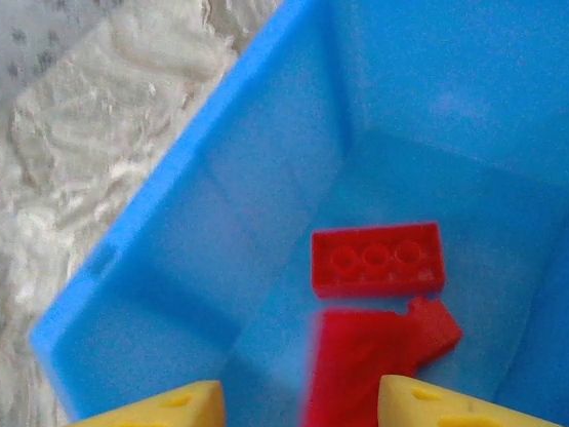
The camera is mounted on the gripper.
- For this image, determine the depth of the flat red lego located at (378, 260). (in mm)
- 199 millimeters from the camera.
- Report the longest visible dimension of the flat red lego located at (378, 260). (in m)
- Estimated 0.064 meters.
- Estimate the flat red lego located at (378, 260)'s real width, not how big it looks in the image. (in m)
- 0.035 meters or so.
